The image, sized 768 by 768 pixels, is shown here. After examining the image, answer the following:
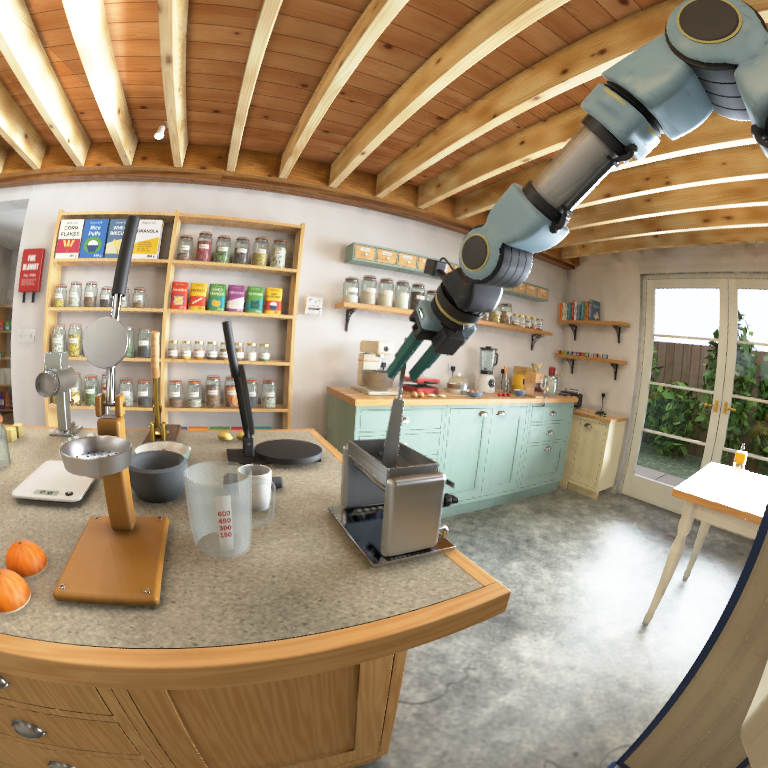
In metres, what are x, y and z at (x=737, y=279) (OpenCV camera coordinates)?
(2.924, -0.864, 1.968)

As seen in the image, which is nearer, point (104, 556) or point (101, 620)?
point (101, 620)

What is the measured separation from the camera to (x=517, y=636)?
1329 millimetres

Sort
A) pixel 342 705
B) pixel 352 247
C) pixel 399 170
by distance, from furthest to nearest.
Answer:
pixel 352 247
pixel 399 170
pixel 342 705

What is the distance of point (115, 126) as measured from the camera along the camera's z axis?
46.50 inches

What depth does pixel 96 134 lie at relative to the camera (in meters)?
1.40

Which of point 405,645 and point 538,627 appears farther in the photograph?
point 538,627

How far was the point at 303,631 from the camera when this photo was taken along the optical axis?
349 millimetres

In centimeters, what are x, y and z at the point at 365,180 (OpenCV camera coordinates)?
(-13.1, -143.6, 233.6)

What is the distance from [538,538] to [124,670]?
2574mm

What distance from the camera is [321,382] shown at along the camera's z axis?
2590 mm

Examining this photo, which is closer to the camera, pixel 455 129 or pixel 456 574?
pixel 456 574

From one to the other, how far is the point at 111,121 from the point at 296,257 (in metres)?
1.45

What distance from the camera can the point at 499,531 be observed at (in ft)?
7.86

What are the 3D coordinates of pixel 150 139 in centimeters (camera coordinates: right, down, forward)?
(-146.1, -153.0, 162.7)

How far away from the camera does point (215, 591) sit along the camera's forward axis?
0.39 metres

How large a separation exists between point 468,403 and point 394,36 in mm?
2178

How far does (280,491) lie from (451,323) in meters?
0.52

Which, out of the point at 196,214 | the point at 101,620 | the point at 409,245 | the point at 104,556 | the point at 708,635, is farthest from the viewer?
the point at 409,245

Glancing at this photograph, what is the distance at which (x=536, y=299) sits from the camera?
3.30 m

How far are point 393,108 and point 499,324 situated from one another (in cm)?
202.7

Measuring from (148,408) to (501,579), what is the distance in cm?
230.3

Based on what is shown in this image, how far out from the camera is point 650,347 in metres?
2.82
